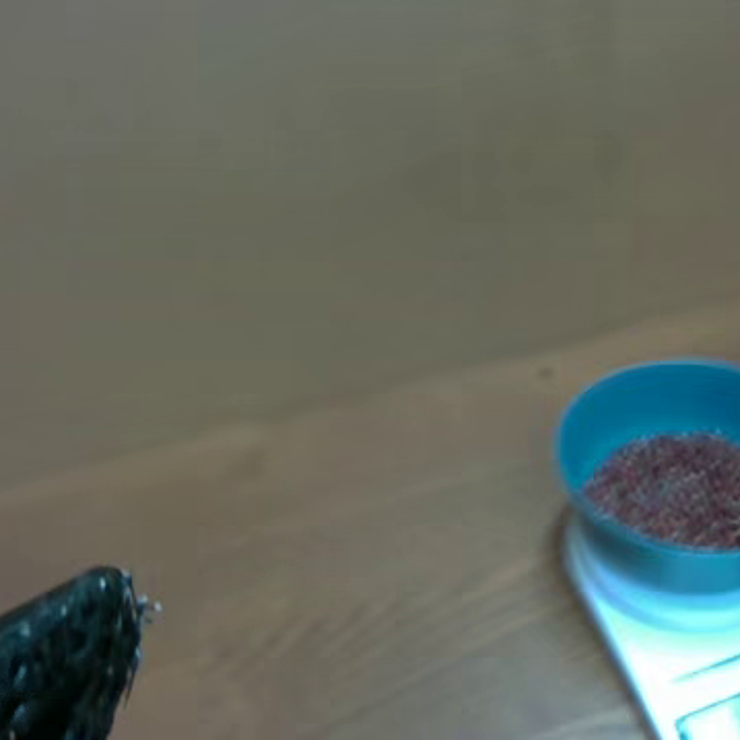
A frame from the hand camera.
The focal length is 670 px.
shift to point the gripper at the scale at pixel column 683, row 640 (millimetres; use signs: + is right and up): (127, -236)
the bowl at pixel column 701, row 396 left or right of hand: right
the bowl at pixel column 701, row 396 forward separation from fingertips along the approach axis (millimetres): 342
fingertip plane to the scale (millimetres): 207
